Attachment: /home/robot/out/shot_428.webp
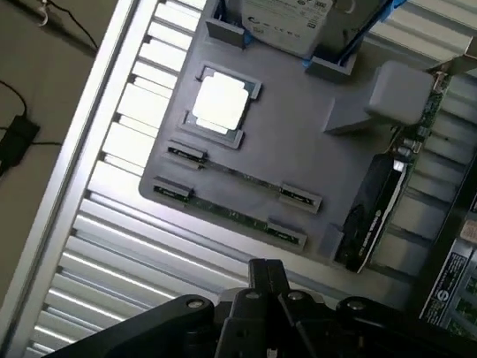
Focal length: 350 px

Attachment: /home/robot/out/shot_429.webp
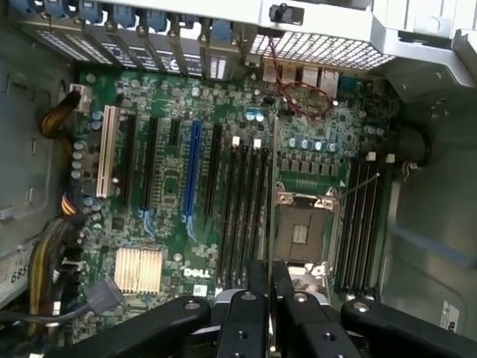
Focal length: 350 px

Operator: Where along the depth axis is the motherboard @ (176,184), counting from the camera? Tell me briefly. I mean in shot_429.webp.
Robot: Depth: 348 millimeters.
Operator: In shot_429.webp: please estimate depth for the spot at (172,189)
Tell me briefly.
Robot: Looks like 347 millimeters.
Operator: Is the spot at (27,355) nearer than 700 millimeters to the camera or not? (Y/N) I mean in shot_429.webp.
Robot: Y
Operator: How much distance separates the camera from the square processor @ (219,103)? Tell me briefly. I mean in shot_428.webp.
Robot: Looks like 306 millimeters.
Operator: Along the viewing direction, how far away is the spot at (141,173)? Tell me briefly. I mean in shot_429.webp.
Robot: About 343 millimeters from the camera.
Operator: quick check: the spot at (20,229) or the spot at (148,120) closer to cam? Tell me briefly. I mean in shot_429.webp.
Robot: the spot at (20,229)
